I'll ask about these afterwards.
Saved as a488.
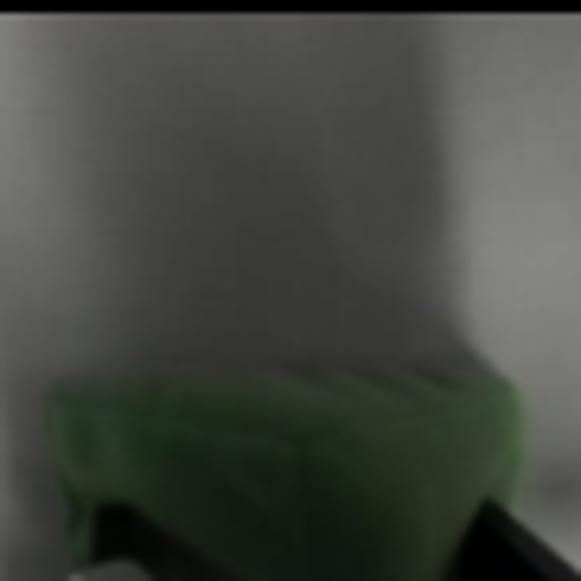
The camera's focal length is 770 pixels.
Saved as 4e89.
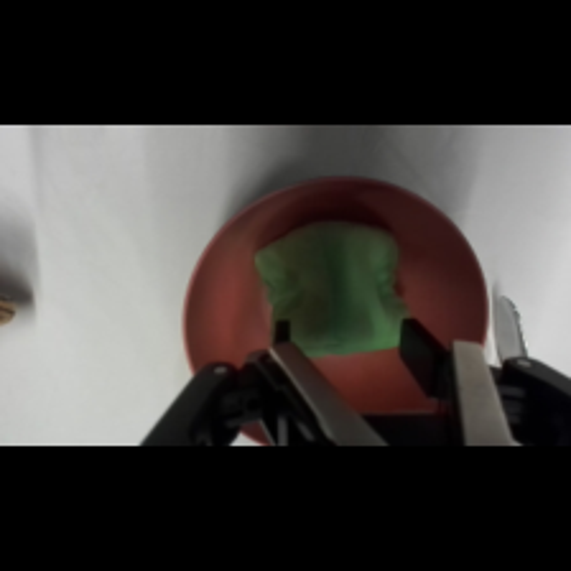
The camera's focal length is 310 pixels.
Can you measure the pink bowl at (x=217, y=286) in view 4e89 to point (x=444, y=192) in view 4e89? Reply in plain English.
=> Around 170 mm, point to point.
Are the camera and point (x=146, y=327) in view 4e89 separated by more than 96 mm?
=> Yes.
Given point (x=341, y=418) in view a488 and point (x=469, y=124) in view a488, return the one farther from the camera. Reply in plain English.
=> Point (x=469, y=124) in view a488 lies farther out.
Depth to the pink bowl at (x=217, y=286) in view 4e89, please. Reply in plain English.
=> I'd say 198 mm.
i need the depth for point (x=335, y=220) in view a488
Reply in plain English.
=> Approximately 163 mm.
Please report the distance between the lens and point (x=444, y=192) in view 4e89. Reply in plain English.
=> I'd say 216 mm.
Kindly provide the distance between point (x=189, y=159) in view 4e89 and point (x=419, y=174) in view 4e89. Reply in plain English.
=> ~157 mm
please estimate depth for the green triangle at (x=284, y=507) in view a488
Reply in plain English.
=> Looks like 128 mm.
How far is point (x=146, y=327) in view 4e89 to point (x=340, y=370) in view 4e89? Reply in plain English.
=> About 156 mm.
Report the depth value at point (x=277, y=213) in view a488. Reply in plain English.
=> Around 161 mm.
